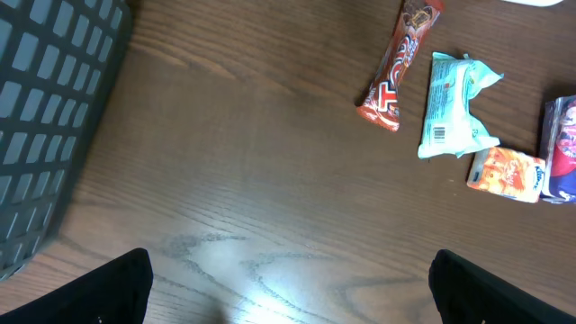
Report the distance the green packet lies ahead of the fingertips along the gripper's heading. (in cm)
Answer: Roughly 23.5 cm.
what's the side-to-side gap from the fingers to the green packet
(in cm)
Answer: Right by 18.4 cm.
